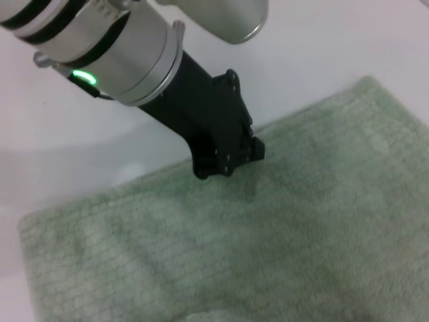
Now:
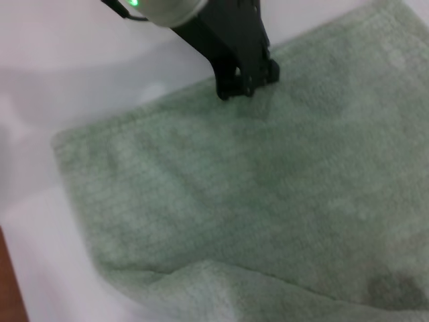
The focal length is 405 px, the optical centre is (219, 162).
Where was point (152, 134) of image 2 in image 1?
[124, 217]
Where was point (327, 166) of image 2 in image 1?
[309, 256]
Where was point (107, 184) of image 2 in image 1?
[70, 273]
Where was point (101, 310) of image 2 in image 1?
out of view
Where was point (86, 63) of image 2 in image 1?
[65, 143]
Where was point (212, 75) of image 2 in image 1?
[190, 154]
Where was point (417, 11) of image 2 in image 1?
[399, 97]
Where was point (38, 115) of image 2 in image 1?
[8, 196]
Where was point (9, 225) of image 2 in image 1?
out of view
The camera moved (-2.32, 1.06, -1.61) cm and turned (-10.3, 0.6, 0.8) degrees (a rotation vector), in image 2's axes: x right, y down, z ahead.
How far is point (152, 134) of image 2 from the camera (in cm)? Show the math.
Same point in image 1: (124, 217)
Lens distortion: small
Without the rotation = (124, 217) rotated by (10.3, -0.6, -0.8) degrees = (121, 145)
Shift in x = 121 − 152 = -31 px
Pixels from centre = 121 − 219 = -98 px
Depth = (focal length × move right − pixels from centre × move ahead) ÷ shift = (405 × (-2.32) − (-98) × (-1.61)) ÷ (-31) = (-939.6 − 157.78) ÷ (-31) = -1097.38 ÷ (-31) = 35.4 cm
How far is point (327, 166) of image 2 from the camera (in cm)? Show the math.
Same point in image 1: (309, 256)
Lens distortion: small
Without the rotation = (309, 256) rotated by (10.3, -0.6, -0.8) degrees = (303, 180)
Shift in x = 303 − 327 = -24 px
Pixels from centre = 303 − 219 = 84 px
Depth = (focal length × move right − pixels from centre × move ahead) ÷ shift = (405 × (-2.32) − 84 × (-1.61)) ÷ (-24) = (-939.6 − (-135.24)) ÷ (-24) = -804.36 ÷ (-24) = 33.5 cm
